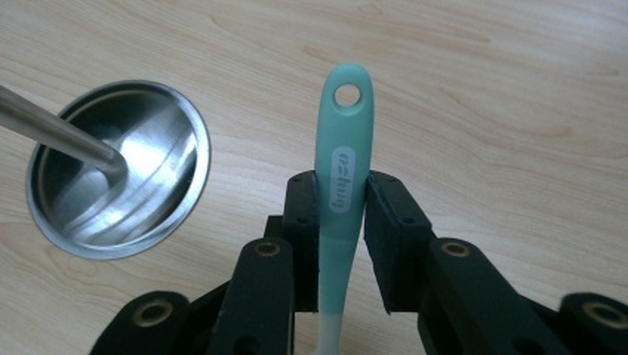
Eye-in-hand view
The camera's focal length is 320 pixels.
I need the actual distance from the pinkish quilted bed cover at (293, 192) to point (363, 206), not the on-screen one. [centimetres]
I can't tell, because I don't see any pinkish quilted bed cover.
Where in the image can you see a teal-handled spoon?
(339, 170)
